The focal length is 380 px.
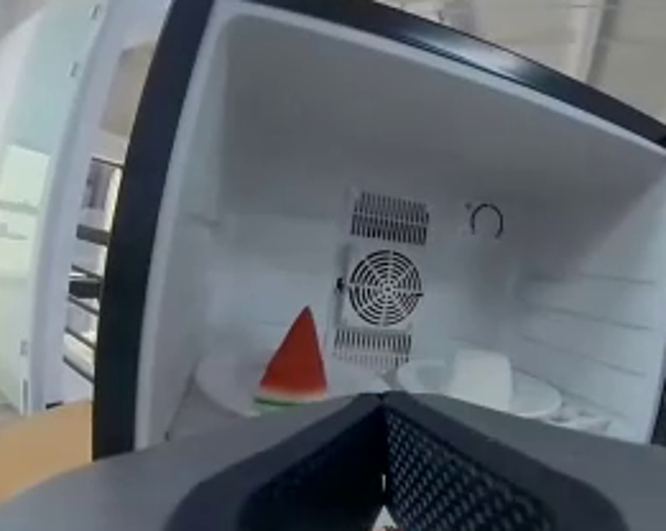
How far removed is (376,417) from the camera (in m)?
0.104

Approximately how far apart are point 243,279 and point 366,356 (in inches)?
6.24

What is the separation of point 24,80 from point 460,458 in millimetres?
2917

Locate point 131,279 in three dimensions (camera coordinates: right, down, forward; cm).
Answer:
(-10.0, 0.9, 18.5)

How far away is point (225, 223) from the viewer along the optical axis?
1.278ft

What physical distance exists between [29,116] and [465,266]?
2.484 metres

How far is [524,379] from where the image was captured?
378 millimetres

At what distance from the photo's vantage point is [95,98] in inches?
66.74

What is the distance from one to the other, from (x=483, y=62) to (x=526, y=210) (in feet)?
0.827

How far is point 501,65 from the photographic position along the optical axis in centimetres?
21.3

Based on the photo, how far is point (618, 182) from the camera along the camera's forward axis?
0.291 m

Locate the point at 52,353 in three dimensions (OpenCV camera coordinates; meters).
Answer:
(-1.415, 0.476, 1.769)

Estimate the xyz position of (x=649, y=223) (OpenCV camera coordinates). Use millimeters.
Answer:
(273, -29, 270)

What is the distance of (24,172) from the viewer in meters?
1.790

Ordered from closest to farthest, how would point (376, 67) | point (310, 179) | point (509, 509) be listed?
1. point (509, 509)
2. point (376, 67)
3. point (310, 179)

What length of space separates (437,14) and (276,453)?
11.828 feet

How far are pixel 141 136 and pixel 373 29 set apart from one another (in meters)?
0.141

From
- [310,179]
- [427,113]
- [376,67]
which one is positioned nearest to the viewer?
[376,67]

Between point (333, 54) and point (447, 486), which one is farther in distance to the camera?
point (333, 54)

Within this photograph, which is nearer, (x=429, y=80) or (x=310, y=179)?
(x=429, y=80)

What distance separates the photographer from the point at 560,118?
23.6cm

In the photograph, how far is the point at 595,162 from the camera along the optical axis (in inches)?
11.23
